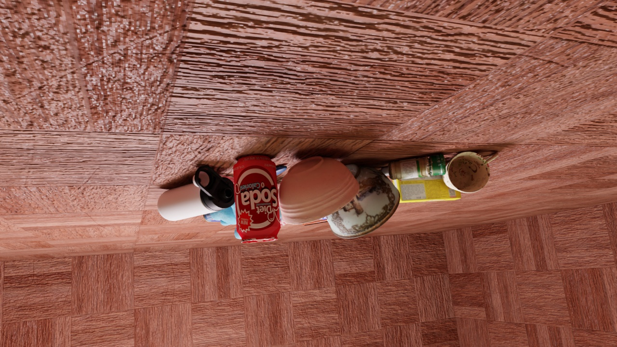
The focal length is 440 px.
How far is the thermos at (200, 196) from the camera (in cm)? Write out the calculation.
Edge pixels: (157, 203), (233, 182)
Real size parallel to the image plane ≈ 15.6 cm
Apparent size = √((233 − 157)² + (203 − 182)²) = 79 px
Distance from the camera = focal length × real size / apparent size = 440 × 15.6 / 79 = 86.9 cm
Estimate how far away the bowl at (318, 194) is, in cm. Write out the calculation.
Edge pixels: (279, 190), (359, 190)
Real size parallel to the image plane ≈ 14.1 cm
Apparent size = 359 − 279 = 80 px
Distance from the camera = focal length × real size / apparent size = 440 × 14.1 / 80 = 77.5 cm
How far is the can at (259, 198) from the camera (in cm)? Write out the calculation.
Edge pixels: (253, 155), (259, 242)
Real size parallel to the image plane ≈ 15.0 cm
Apparent size = √((259 − 253)² + (242 − 155)²) = 87 px
Distance from the camera = focal length × real size / apparent size = 440 × 15.0 / 87 = 75.9 cm
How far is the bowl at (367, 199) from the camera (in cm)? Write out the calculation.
Edge pixels: (375, 168), (347, 238)
Real size parallel to the image plane ≈ 15.0 cm
Apparent size = √((375 − 347)² + (238 − 168)²) = 75 px
Distance from the camera = focal length × real size / apparent size = 440 × 15.0 / 75 = 88.0 cm
